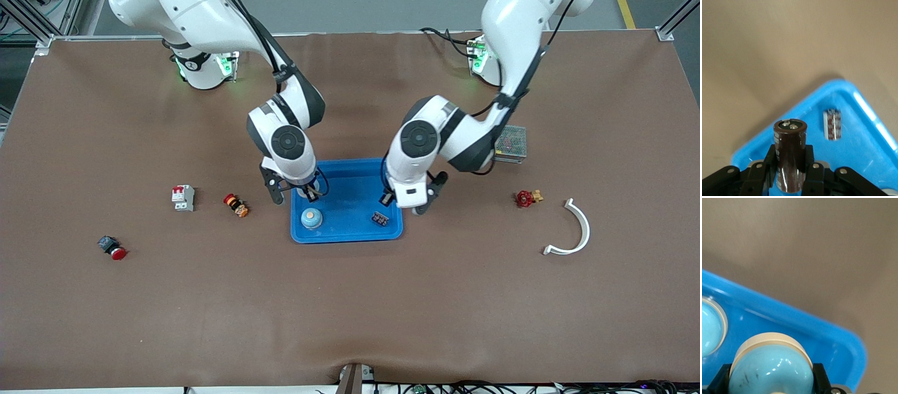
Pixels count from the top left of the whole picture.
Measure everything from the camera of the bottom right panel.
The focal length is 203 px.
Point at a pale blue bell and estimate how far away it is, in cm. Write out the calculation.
Position in the image: (768, 373)
Edges: (729, 377), (813, 377)
Size in the image = 813 - 729 = 84 px
True size ≈ 5.5 cm
Depth = focal length · true size / size in the image = 203 · 5.5 / 84 = 13.3 cm
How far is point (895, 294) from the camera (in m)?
0.244
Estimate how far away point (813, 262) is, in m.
0.225
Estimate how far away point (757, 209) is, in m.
0.210
